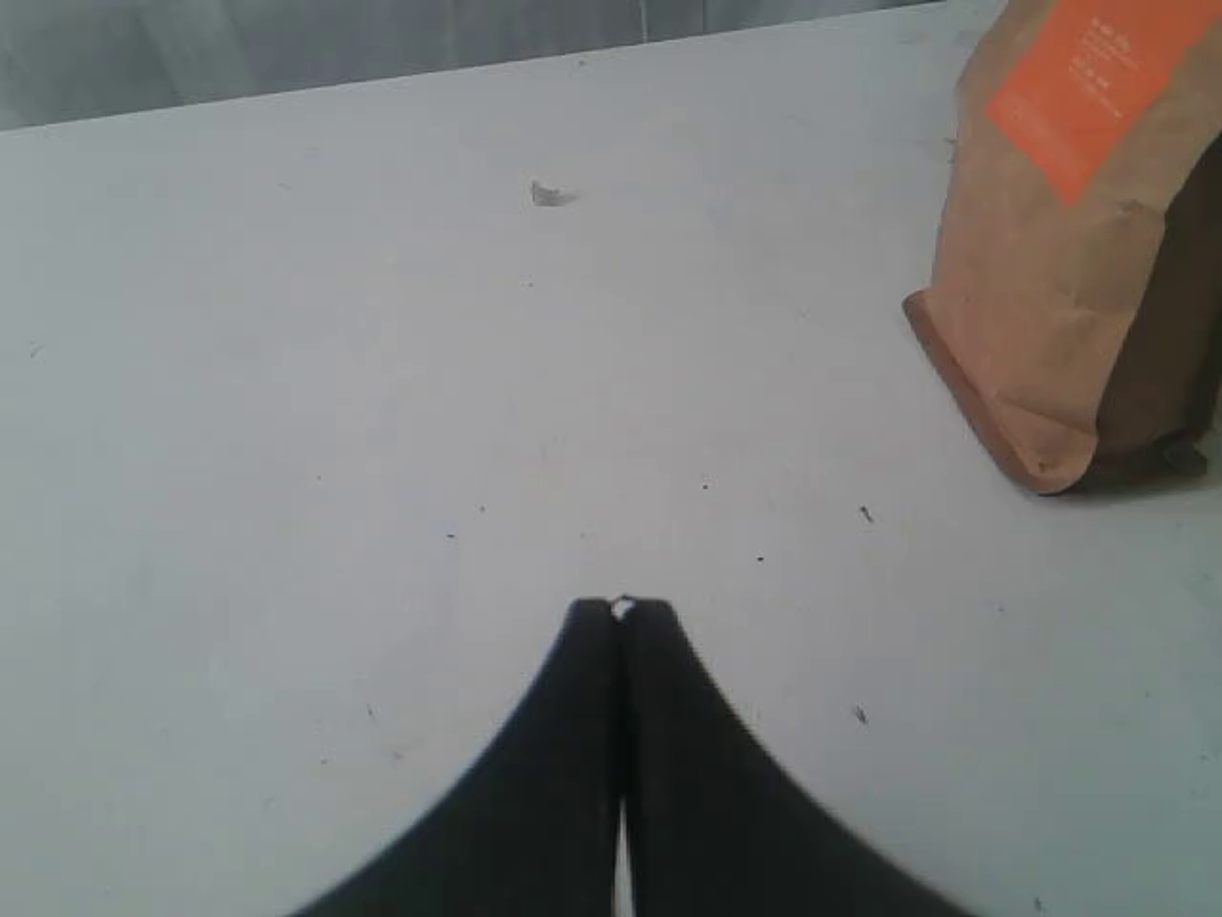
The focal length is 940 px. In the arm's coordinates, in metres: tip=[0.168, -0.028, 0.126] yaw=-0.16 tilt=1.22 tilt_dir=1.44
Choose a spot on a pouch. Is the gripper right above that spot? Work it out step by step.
Pouch: at (1081, 230)
Going straight down, the gripper lands: below the picture
Offset right in the picture ≈ 0.131 m
Offset up in the picture ≈ 0.172 m
Picture right, in the arm's axes = (cos(yaw), sin(yaw)) = (cos(-0.16), sin(-0.16)) = (0.987, -0.159)
Picture up, in the arm's axes = (-sin(yaw), cos(yaw)) = (0.159, 0.987)
Move = offset right × picture right + offset up × picture up = 0.131 × (0.987, -0.159) + 0.172 × (0.159, 0.987) = (0.157, 0.149) m
Target = tip + move = (0.168, -0.028) + (0.157, 0.149) = (0.325, 0.121) m
Length of the move = √(0.157² + 0.149²) = 0.216 m
Lined up (within 0.02 m)? 0.216 ≥ 0.02, so no
